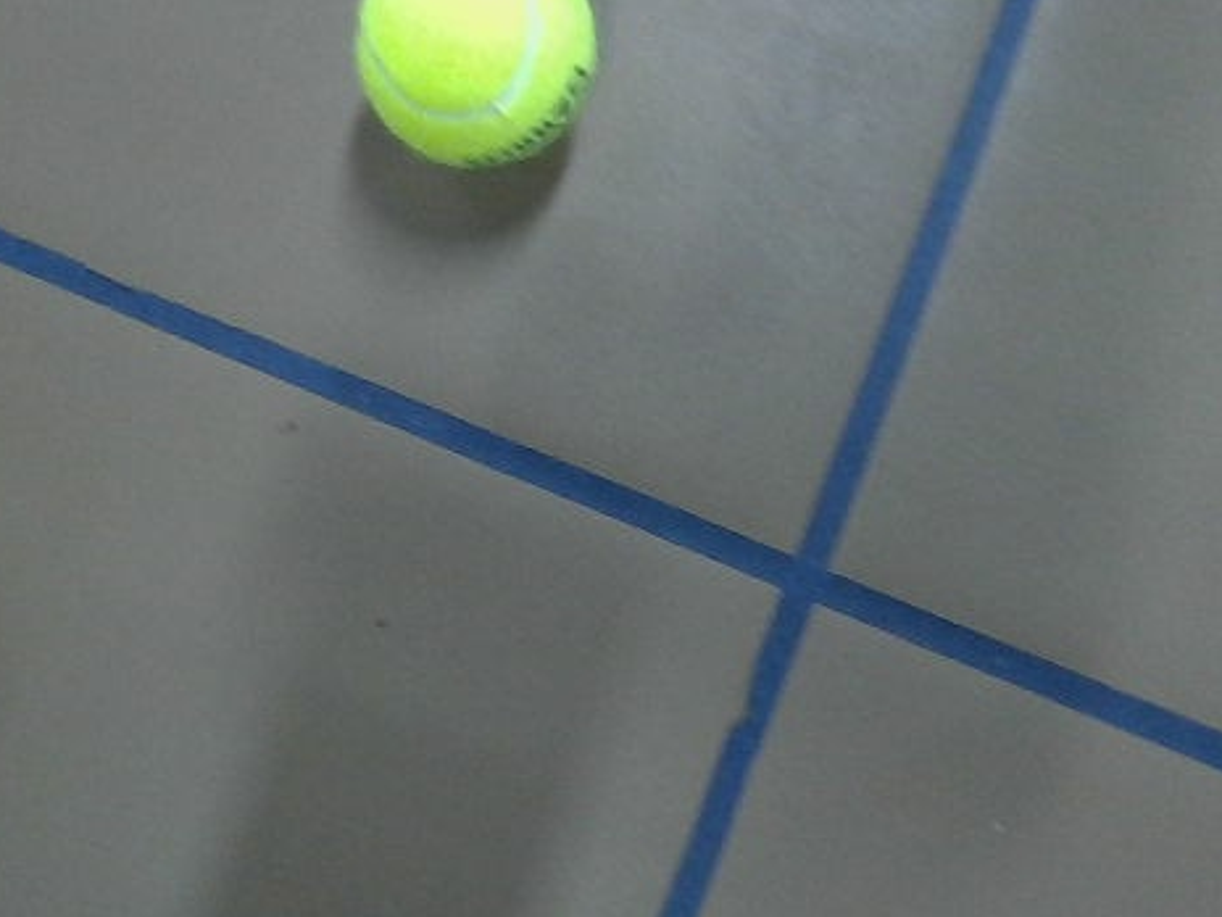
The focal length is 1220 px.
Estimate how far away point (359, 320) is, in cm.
37.4
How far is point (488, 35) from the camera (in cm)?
31.6
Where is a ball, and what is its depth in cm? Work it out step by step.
Location: (478, 46)
Endpoints: (356, 43), (593, 43)
Size in the image = 593 - 356 = 237 px
Real size ~ 6.4 cm
Distance = focal length * real size / size in the image = 1220 * 6.4 / 237 = 32.9 cm
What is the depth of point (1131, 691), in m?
0.34
